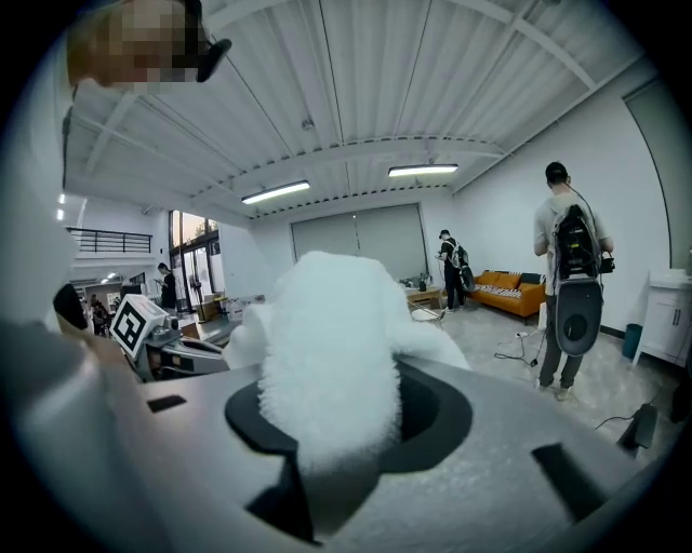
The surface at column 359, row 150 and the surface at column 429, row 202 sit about 2.71 m from each other.
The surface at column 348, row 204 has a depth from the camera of 4.01 m.
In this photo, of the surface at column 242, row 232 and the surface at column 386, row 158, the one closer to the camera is the surface at column 386, row 158.
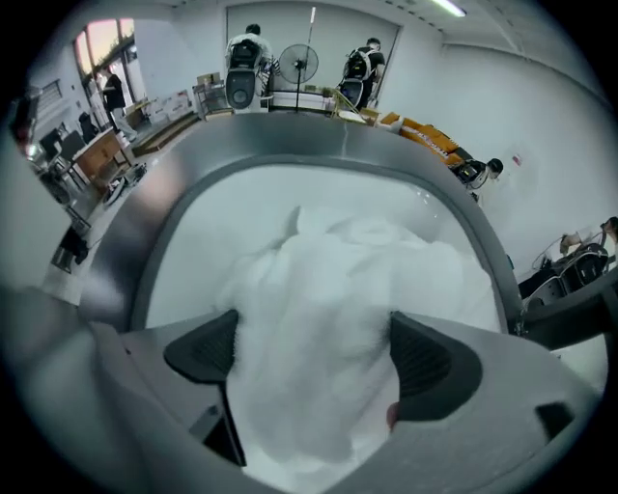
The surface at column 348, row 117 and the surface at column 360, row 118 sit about 0.22 m from each other.
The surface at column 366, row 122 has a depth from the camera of 2.43 m.
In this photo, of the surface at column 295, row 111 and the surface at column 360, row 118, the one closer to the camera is the surface at column 360, row 118.
